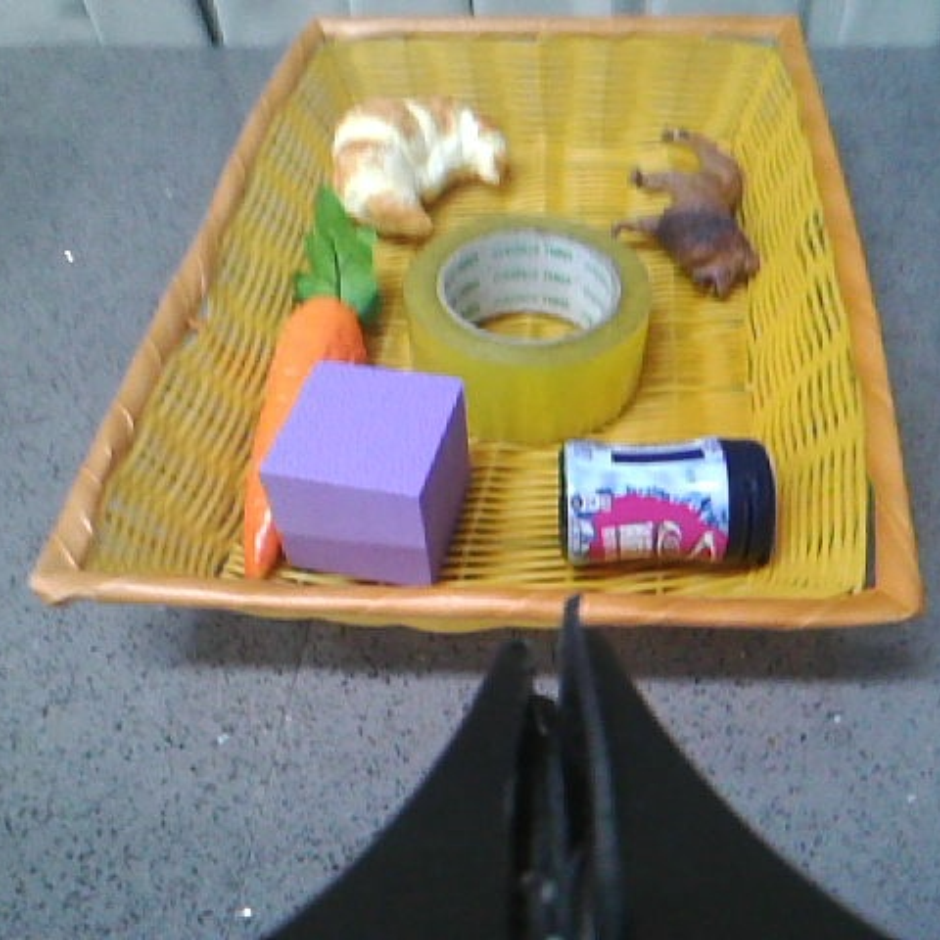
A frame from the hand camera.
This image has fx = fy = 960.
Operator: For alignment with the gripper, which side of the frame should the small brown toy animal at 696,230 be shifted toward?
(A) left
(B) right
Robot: A
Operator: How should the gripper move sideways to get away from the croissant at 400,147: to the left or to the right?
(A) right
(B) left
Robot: A
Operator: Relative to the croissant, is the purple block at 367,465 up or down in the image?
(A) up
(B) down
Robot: B
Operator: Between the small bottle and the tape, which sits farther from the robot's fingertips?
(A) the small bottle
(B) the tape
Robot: B
